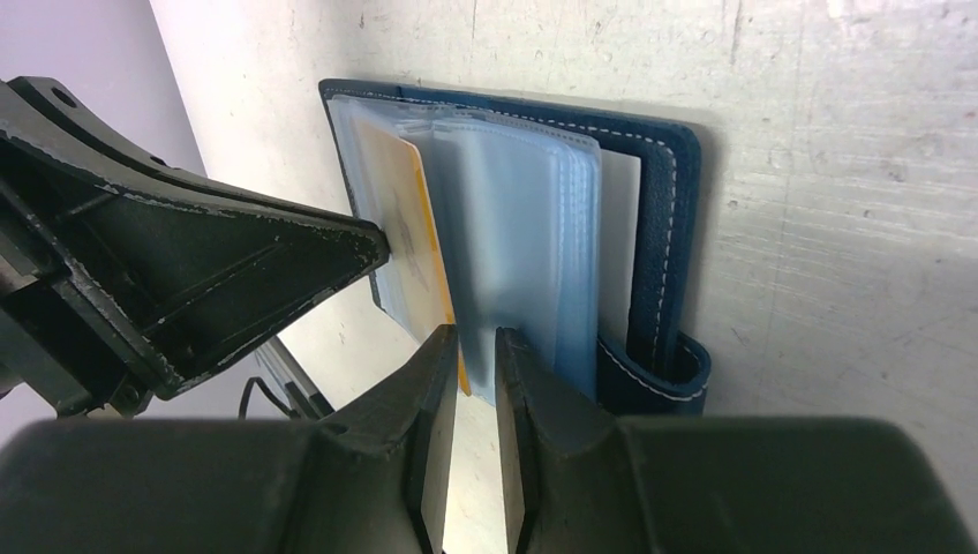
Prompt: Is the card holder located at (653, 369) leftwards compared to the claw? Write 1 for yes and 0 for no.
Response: 0

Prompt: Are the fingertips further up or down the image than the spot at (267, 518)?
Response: Up.

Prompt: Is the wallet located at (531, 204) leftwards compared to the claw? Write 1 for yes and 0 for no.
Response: 0

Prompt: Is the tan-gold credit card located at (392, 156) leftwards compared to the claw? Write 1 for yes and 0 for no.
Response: 1

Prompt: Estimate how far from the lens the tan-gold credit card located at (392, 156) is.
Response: 15.4 cm.

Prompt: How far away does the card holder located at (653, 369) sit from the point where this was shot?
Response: 10.8 cm.

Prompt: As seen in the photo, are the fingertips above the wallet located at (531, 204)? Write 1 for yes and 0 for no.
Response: 0.

